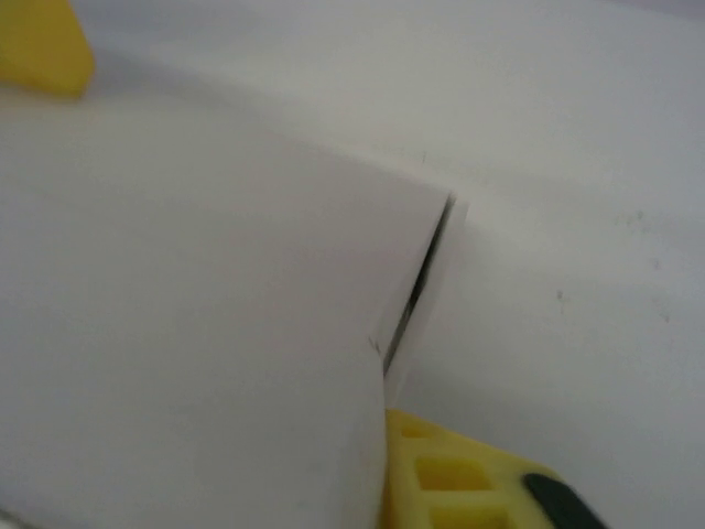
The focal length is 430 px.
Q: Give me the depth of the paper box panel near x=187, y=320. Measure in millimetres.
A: approximately 150 millimetres
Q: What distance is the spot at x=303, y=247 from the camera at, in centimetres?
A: approximately 17.6 centimetres
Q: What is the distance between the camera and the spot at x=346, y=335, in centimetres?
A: approximately 15.4 centimetres
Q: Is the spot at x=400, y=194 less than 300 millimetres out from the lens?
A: yes
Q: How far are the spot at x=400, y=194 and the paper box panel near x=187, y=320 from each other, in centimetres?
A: approximately 10.9 centimetres
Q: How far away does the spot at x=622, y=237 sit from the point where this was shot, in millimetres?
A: approximately 201 millimetres
